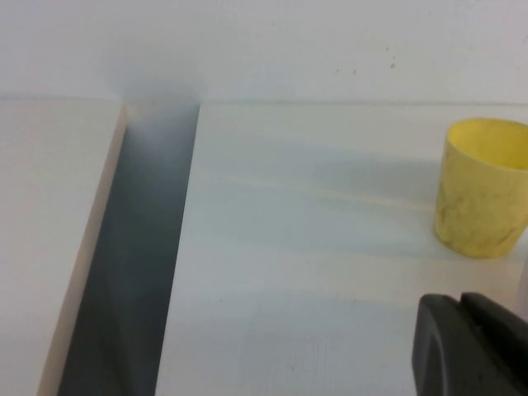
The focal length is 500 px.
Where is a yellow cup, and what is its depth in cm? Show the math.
Location: (481, 220)
Endpoints: (479, 256), (488, 119)
Size in the image = √((488 − 479)² + (256 − 119)²) = 137 px
True size ≈ 10.2 cm
Depth = focal length × true size / size in the image = 500 × 10.2 / 137 = 37.2 cm
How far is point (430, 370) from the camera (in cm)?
10.1
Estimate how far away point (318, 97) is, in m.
0.60
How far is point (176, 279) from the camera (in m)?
0.35
